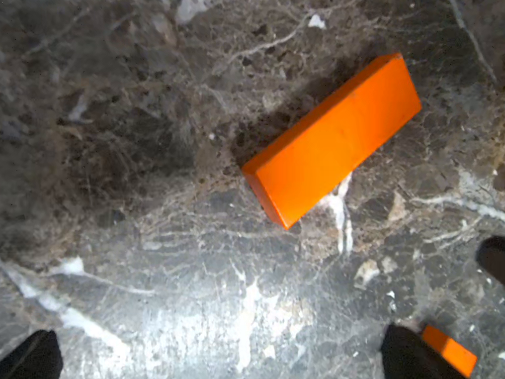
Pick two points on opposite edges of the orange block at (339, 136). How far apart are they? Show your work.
Real size ≈ 9.0 cm
Opposite edges: (260, 201), (411, 79)
Size in pixels = √((411 − 260)² + (201 − 79)²) = 194 px
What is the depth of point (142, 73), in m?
0.130
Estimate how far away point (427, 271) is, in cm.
19.1
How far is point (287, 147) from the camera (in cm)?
13.8
